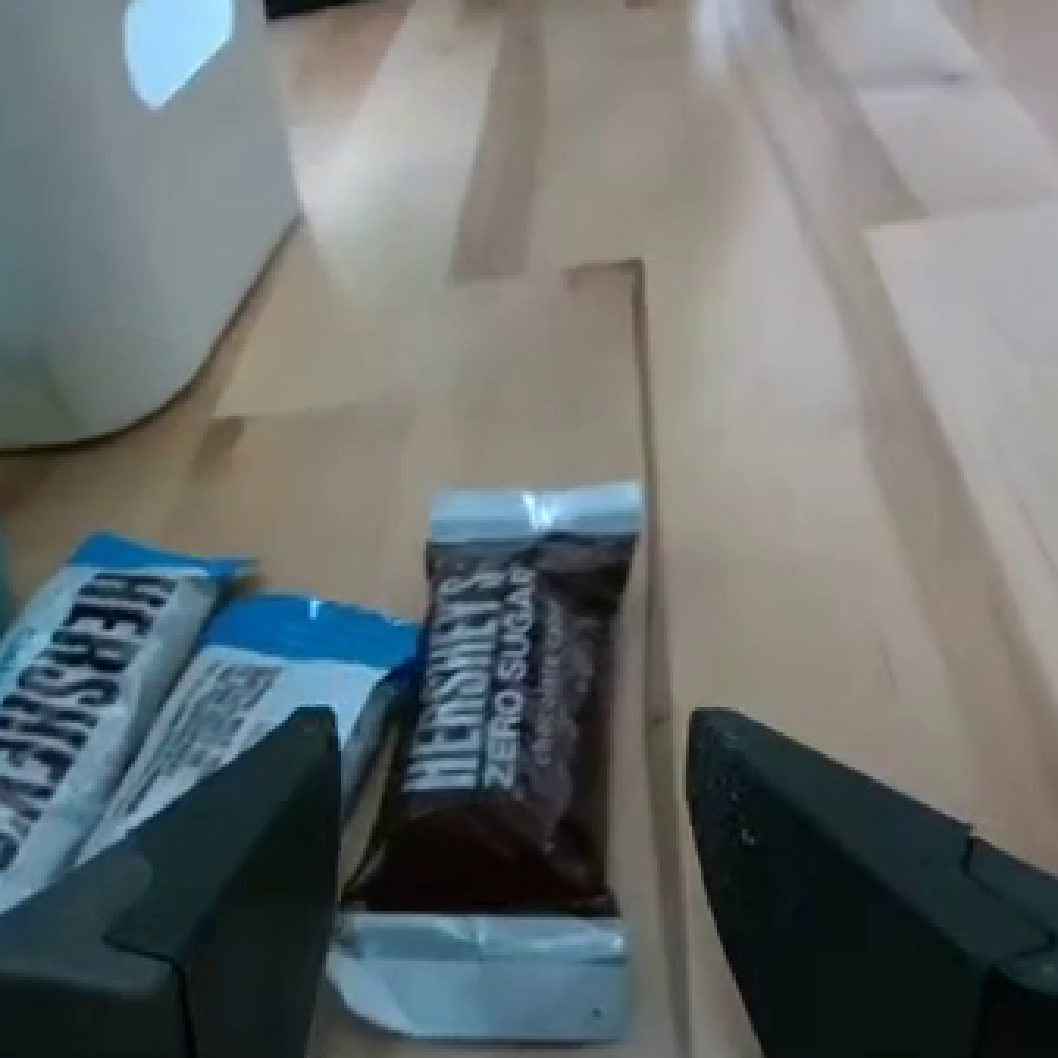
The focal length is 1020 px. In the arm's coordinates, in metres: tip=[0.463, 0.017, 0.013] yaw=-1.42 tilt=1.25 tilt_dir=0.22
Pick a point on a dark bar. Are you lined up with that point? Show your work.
Dark bar: pixel (505, 743)
Going straight down, the gripper lands at: (526, 782)
Error right in the image ≈ -0.002 m
Error up in the image ≈ 0.005 m
Image right, in the arm's axes = (cos(yaw), sin(yaw)) = (cos(-1.42), sin(-1.42)) = (0.150, -0.989)
Image up, in the arm's axes = (-sin(yaw), cos(yaw)) = (0.989, 0.150)
Move = error right × image right + error up × image up = -0.002 × (0.150, -0.989) + 0.005 × (0.989, 0.150) = (0.005, 0.003) m
Goal = tip + move = (0.463, 0.017) + (0.005, 0.003) = (0.468, 0.020) m
Distance to move = √(0.005² + 0.003²) = 0.006 m
Lined up (within 0.02 m)? 0.006 < 0.02, so yes
